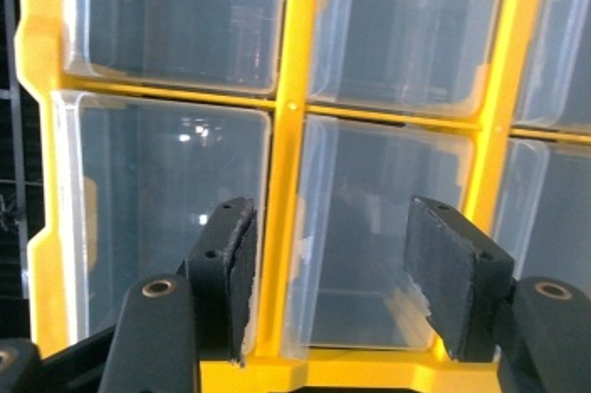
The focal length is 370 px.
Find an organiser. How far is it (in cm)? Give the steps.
Position in the image: (197, 44)
Opposite edges: (64, 47), (277, 47)
Apparent span = 277 - 64 = 213 px
Physical span ≈ 8.1 cm
Distance = focal length · physical span / apparent span = 370 · 8.1 / 213 = 14.1 cm
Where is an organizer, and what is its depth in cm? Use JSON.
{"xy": [400, 49], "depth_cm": 16.1}
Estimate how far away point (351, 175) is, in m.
0.169
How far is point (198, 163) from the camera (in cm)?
16.0
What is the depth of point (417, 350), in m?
0.194
